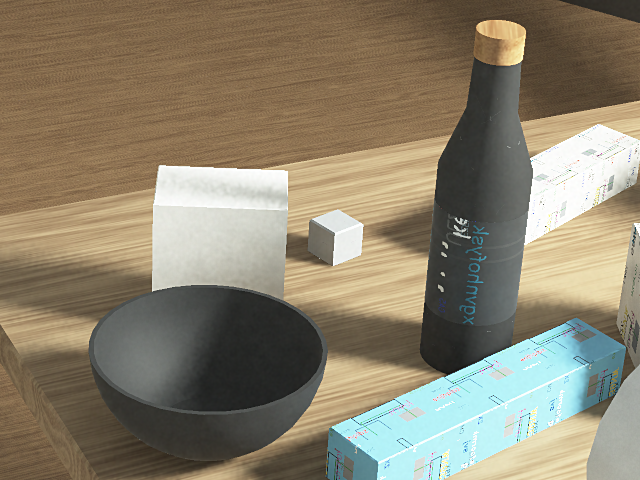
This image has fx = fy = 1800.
Okay, the bowl seen at (207, 368) versus pixel (22, 97): which one's closer to the camera?
The bowl seen at (207, 368).
Is the box seen at (220, 228) more than 70 centimetres from where the picture was taken?
Yep.
Which one is more distant from the lens: pixel (442, 175) or pixel (98, 151)?
Pixel (98, 151).
Which lies at the greater depth: pixel (302, 52) or the bottle seen at (479, 212)?
Pixel (302, 52).
Is pixel (129, 402) or pixel (211, 162) the nearer one?
Pixel (129, 402).
Can you tell how far pixel (497, 44) is from the camera? Say it as you would aloud.
One hundred seven centimetres.
Estimate, in the real 3D scene, the distance from the bowl seen at (207, 368) to the bottle seen at (479, 212). Say it as you would aloud.
Twenty centimetres.
